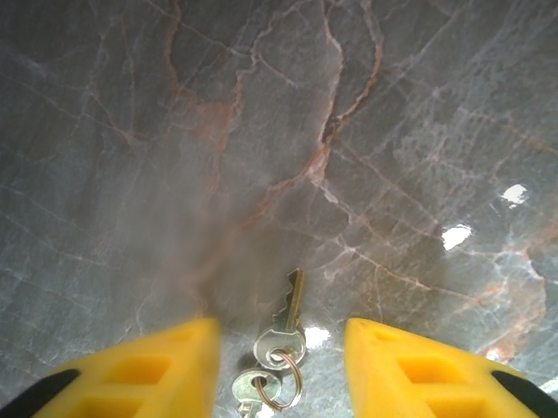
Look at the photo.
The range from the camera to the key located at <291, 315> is 9.2 centimeters.
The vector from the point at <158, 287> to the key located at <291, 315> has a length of 3.9 centimeters.
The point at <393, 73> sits 7.3 centimeters from the camera.
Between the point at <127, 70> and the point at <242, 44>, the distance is 3.0 centimeters.
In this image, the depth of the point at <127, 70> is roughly 8.3 centimeters.
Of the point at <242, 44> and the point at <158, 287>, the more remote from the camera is the point at <158, 287>.
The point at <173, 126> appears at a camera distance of 8.4 centimeters.
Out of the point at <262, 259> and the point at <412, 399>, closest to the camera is the point at <412, 399>.
